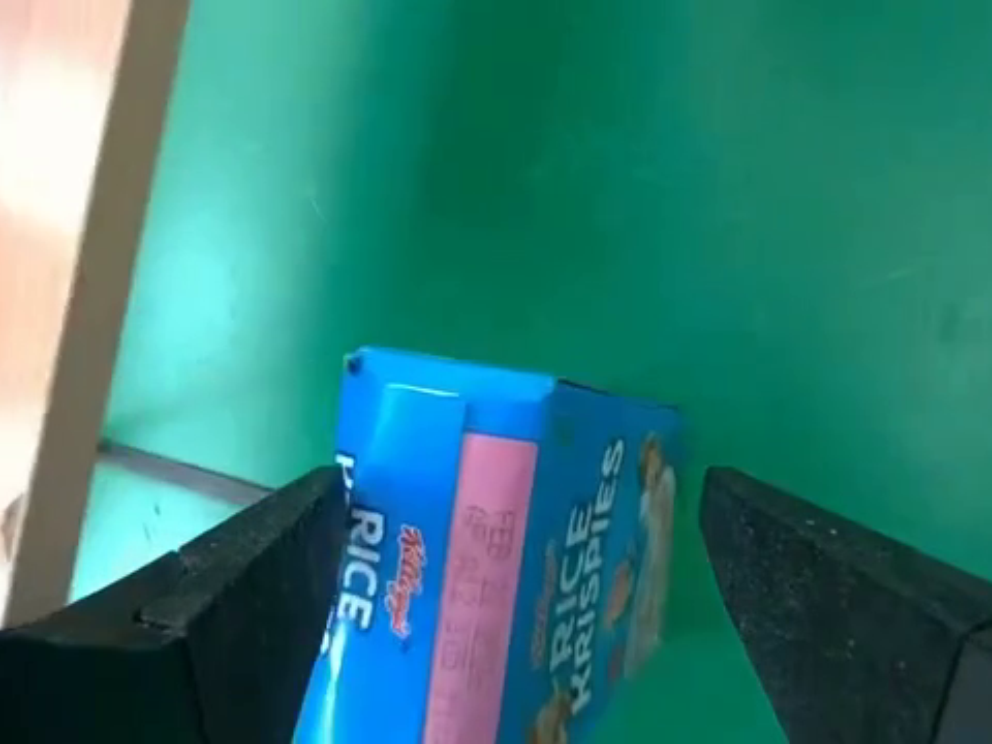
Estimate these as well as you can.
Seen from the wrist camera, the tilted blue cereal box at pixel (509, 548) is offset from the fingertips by 0.3 cm to the left.
